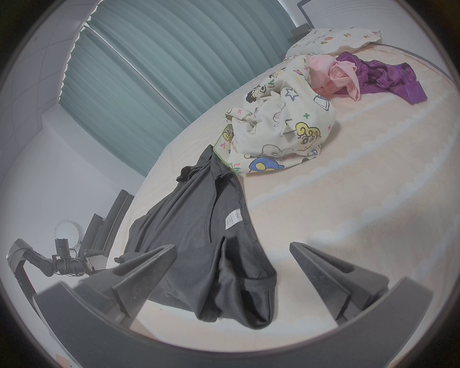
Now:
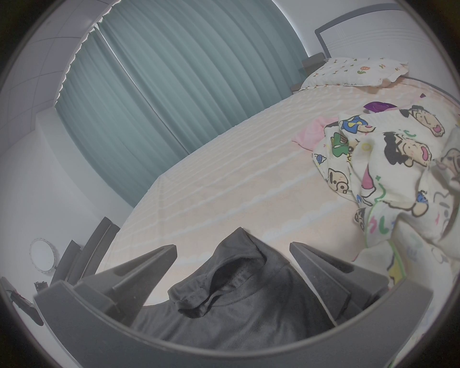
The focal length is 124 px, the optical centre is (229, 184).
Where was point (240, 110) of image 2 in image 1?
[234, 81]
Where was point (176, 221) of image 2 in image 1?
[181, 159]
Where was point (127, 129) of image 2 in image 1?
[134, 108]
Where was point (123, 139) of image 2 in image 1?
[131, 118]
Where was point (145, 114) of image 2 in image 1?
[149, 94]
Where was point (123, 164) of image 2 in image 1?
[133, 141]
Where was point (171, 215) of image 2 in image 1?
[178, 158]
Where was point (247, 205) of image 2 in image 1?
[215, 139]
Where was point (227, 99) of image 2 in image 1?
[220, 72]
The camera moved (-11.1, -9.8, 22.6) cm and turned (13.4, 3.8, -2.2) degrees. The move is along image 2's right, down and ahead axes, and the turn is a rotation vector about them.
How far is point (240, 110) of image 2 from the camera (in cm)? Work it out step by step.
In image 1: (234, 81)
Lens distortion: too large to triangulate
Depth by eye: about 117.6 cm
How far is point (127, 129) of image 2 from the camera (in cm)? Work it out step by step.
In image 1: (134, 108)
Lens distortion: too large to triangulate
Depth by eye: about 125.7 cm
